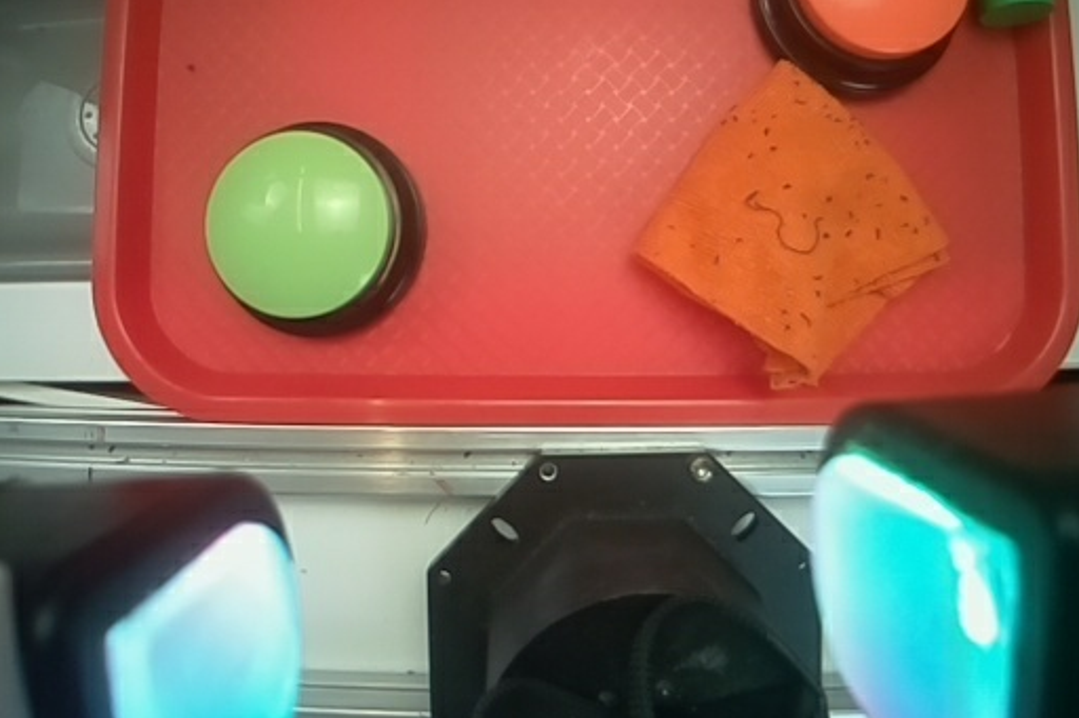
To separate the green button at <300, 224> from the orange rag by inserting the gripper between them, on which side of the orange rag does it enter in the image, right or left?
left
Pushing the orange rag from its right side in the image, would it travel toward the edge or the middle of the photo?
the middle
If the green button at <300, 224> were pushed sideways toward the image's middle, would it go left or right?
right
